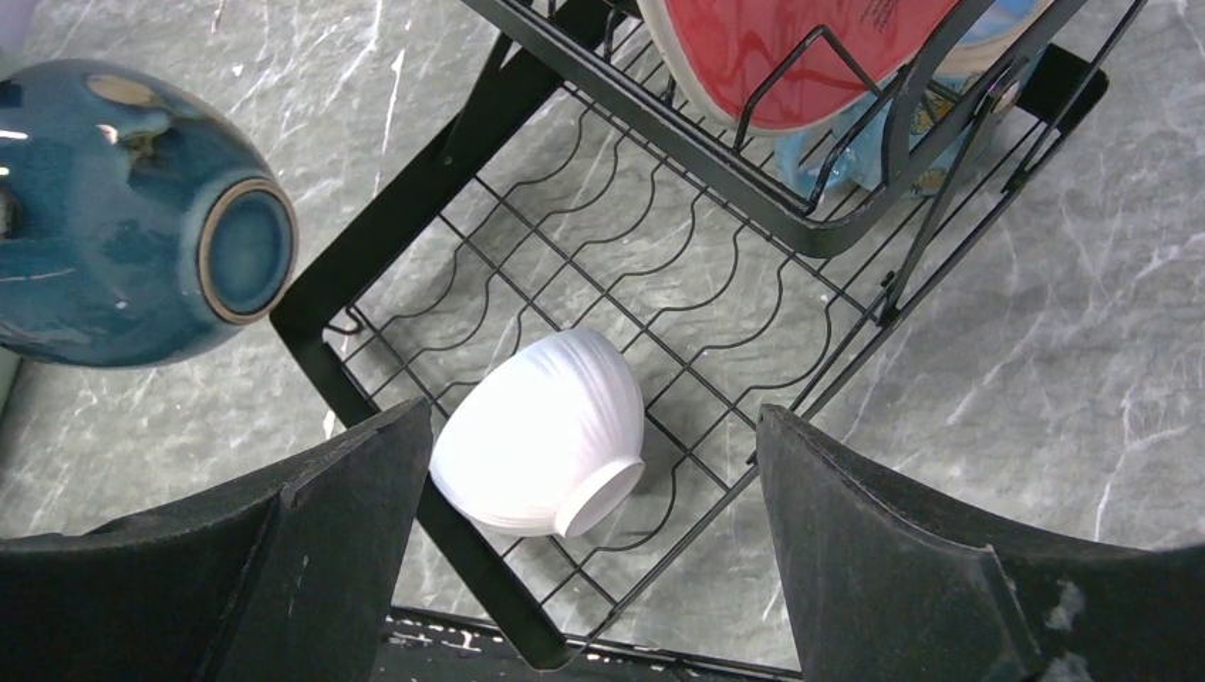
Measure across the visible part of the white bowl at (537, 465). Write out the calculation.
Actual size ~ 10.6 cm
Opposite edges: (473, 519), (627, 366)
Size in pixels = sqrt((627 - 473)**2 + (519 - 366)**2) = 217 px
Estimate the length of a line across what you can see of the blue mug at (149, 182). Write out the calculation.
Actual size ~ 11.0 cm
Opposite edges: (149, 76), (149, 364)
Size in pixels = 364 - 76 = 288 px
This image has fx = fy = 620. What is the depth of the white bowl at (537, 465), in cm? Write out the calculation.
Depth = focal length * actual size / size in pixels = 620 * 10.6 / 217 = 30.3 cm
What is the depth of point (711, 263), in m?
0.38
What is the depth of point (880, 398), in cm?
35.2
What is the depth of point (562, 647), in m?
0.34
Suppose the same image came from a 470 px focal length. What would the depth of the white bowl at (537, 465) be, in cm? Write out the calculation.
Depth = focal length * actual size / size in pixels = 470 * 10.6 / 217 = 23.0 cm
